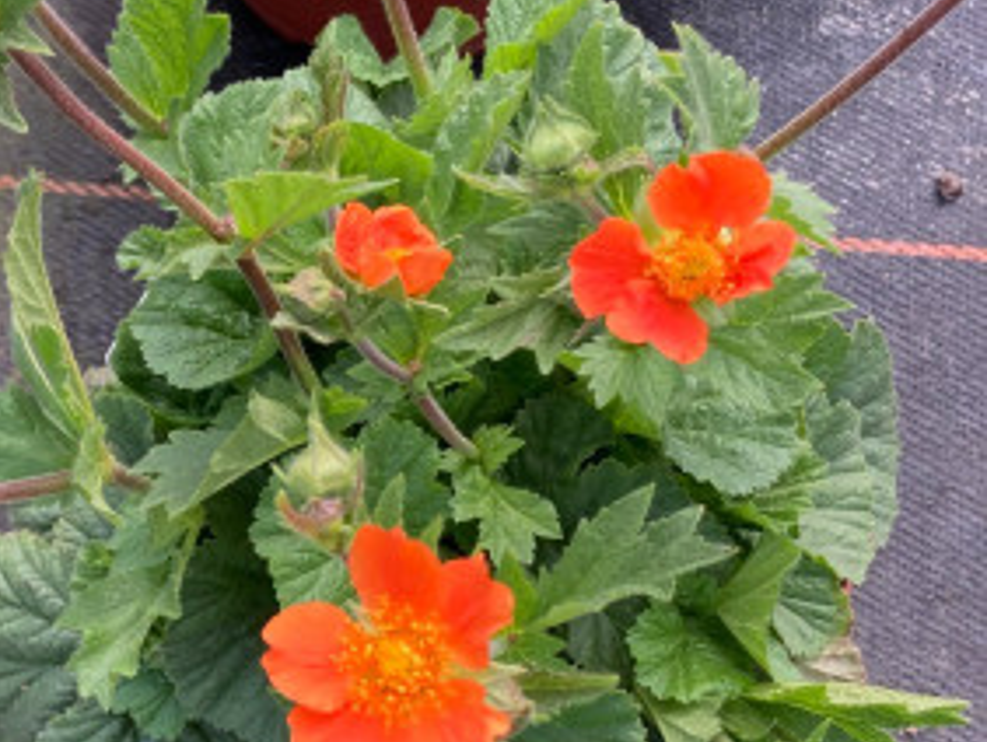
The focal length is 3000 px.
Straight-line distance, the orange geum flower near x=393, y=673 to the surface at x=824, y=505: 5.6 in.
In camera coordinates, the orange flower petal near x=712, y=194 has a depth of 16.3 in.
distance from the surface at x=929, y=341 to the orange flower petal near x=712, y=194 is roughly 10.7 in
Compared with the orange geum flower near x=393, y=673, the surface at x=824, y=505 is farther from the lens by 4.5 in.
